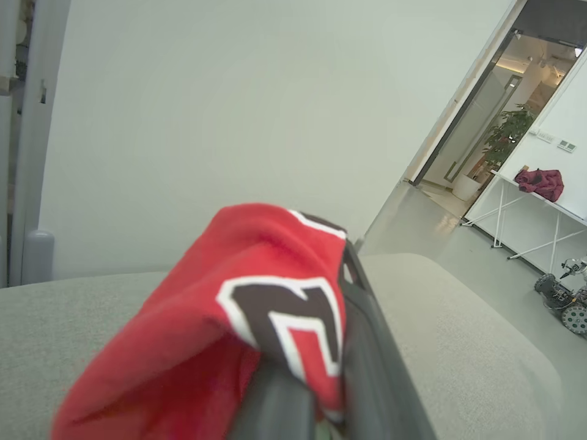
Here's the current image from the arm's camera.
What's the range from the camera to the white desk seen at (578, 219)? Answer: 8.4ft
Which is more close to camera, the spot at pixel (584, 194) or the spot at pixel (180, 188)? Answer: the spot at pixel (180, 188)
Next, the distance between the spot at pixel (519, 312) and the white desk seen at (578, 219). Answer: 4.4ft
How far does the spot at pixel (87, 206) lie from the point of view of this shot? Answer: 1.9ft
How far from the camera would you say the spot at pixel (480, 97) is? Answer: 12.4ft
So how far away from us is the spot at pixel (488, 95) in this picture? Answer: 12.2ft
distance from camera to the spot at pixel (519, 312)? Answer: 6.8ft
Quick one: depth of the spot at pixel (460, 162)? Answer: 13.7ft
